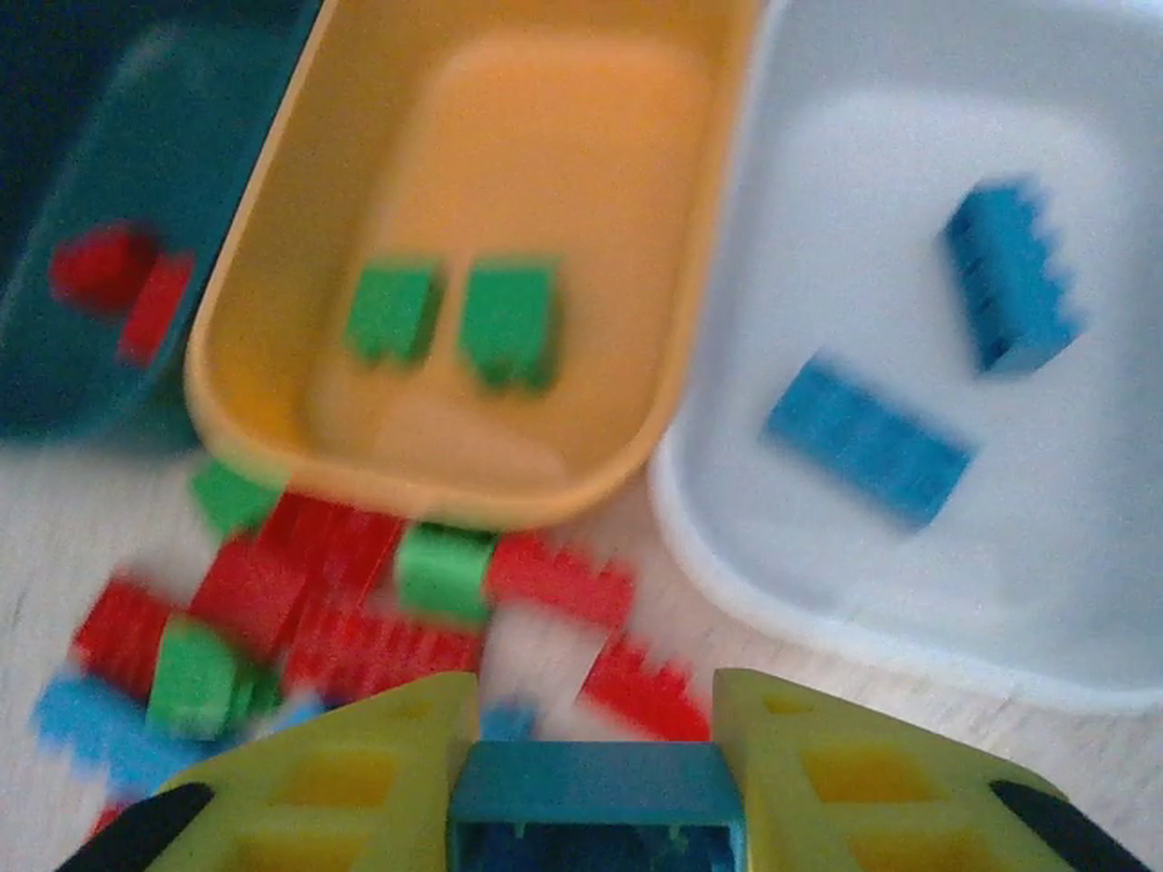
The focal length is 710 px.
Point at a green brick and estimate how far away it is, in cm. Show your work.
Location: (511, 327)
Endpoints: (507, 384), (513, 261)
Span in pixels = √((513 - 507)² + (384 - 261)²) = 123 px
True span ≈ 4.5 cm
Depth = focal length · true span / span in pixels = 710 · 4.5 / 123 = 26.0 cm
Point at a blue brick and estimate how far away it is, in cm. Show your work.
Location: (869, 440)
Endpoints: (787, 389), (951, 491)
Span in pixels = √((951 - 787)² + (491 - 389)²) = 193 px
True span ≈ 6.2 cm
Depth = focal length · true span / span in pixels = 710 · 6.2 / 193 = 22.8 cm
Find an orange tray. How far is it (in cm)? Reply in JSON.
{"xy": [458, 131], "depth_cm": 32.2}
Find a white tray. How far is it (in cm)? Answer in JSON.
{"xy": [885, 104], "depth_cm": 29.2}
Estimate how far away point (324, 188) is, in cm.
28.2
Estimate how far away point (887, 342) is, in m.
0.269
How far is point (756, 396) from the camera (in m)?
0.272
